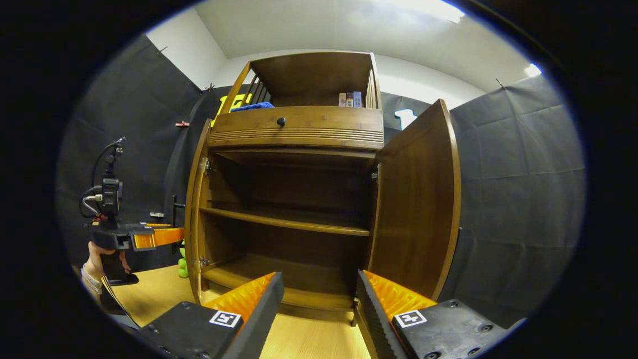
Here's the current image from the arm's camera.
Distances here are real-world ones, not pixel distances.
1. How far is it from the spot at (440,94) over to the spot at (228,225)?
Straight line: 194.3cm.
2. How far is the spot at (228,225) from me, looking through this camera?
Close to 66.0cm.
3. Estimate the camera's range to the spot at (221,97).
It's roughly 107.5cm from the lens.
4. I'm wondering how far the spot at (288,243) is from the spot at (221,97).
Roughly 124.0cm.
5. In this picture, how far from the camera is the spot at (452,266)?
The spot at (452,266) sits about 74.4cm away.
